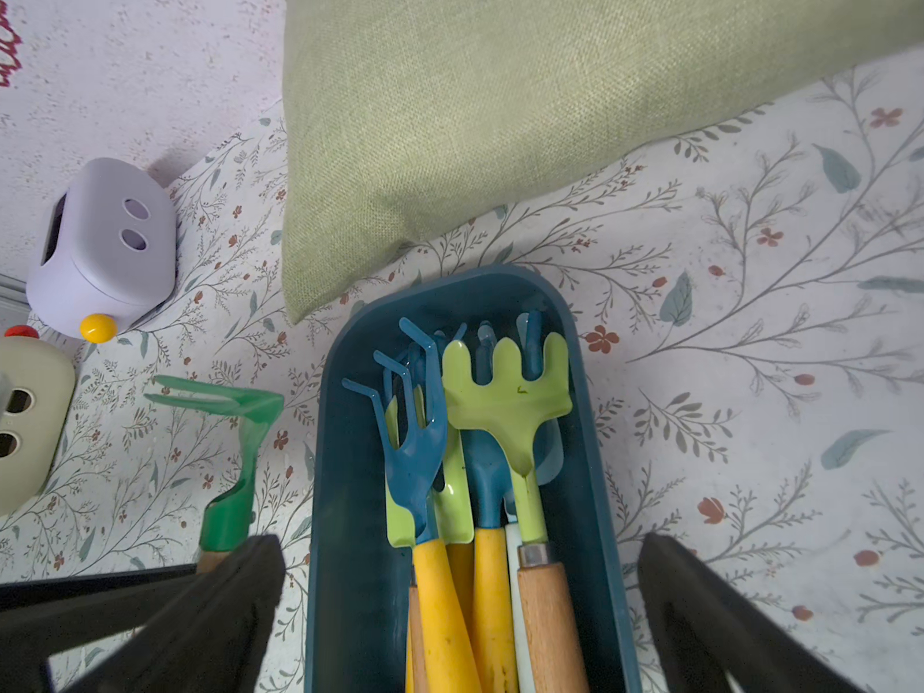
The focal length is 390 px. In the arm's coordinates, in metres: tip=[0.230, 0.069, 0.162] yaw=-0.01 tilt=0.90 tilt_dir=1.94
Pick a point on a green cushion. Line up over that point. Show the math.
Green cushion: pixel (454, 107)
Going straight down, the gripper lands at: (572, 523)
Gap right in the picture ~ -0.026 m
Gap up in the picture ~ 0.200 m
Picture right, in the arm's axes = (cos(yaw), sin(yaw)) = (cos(-0.01), sin(-0.01)) = (1.000, -0.010)
Picture up, in the arm's axes = (-sin(yaw), cos(yaw)) = (0.010, 1.000)
Move = gap right * picture right + gap up * picture up = -0.026 * (1.000, -0.010) + 0.200 * (0.010, 1.000) = (-0.024, 0.200) m
Target = tip + move = (0.230, 0.069) + (-0.024, 0.200) = (0.206, 0.269) m
Length of the move = sqrt((-0.024)**2 + 0.200**2) = 0.201 m
Already lined up (within 0.02 m)? 0.201 >= 0.02, so no
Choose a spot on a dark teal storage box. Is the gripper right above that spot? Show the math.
Dark teal storage box: pixel (358, 571)
Going straight down, the gripper lands at: (572, 523)
Gap right in the picture ~ -0.127 m
Gap up in the picture ~ -0.028 m
Picture right, in the arm's axes = (cos(yaw), sin(yaw)) = (cos(-0.01), sin(-0.01)) = (1.000, -0.010)
Picture up, in the arm's axes = (-sin(yaw), cos(yaw)) = (0.010, 1.000)
Move = gap right * picture right + gap up * picture up = -0.127 * (1.000, -0.010) + (-0.028) * (0.010, 1.000) = (-0.127, -0.027) m
Target = tip + move = (0.230, 0.069) + (-0.127, -0.027) = (0.103, 0.042) m
Length of the move = sqrt((-0.127)**2 + (-0.027)**2) = 0.130 m
Lined up (within 0.02 m)? 0.130 >= 0.02, so no
